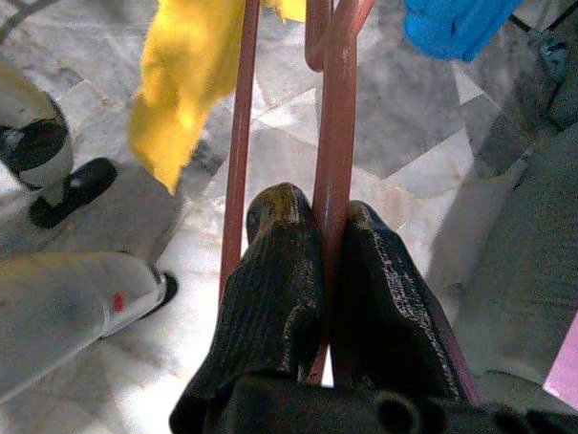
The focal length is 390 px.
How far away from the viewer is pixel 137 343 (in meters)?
0.749

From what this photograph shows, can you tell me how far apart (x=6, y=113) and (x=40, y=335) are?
29.5 cm

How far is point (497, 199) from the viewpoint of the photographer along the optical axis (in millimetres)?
986

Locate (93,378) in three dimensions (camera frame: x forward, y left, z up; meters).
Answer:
(0.727, 0.365, -0.300)

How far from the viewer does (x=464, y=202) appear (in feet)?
3.172

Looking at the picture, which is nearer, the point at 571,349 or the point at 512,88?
the point at 571,349

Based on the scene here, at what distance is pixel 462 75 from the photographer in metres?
1.049

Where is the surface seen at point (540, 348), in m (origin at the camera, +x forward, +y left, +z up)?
(0.573, -0.372, -0.194)

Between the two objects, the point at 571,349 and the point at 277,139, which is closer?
the point at 571,349

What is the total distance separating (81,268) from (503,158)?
104.0cm

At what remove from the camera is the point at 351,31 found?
3.28 inches

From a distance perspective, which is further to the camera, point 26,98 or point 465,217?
point 465,217

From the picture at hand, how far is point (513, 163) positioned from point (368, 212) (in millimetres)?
1110

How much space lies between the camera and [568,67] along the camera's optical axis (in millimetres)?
1025

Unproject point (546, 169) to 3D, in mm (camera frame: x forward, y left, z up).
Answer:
(842, -567, 104)

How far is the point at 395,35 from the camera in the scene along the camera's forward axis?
1.029 meters

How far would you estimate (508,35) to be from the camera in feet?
3.669

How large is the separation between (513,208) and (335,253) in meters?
0.943

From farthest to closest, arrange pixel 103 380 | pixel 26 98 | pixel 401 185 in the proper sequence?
pixel 401 185, pixel 103 380, pixel 26 98

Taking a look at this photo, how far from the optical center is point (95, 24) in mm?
846

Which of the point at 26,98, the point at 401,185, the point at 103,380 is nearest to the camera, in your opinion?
the point at 26,98

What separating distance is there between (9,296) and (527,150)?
1.169m

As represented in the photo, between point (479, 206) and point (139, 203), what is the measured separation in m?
0.805
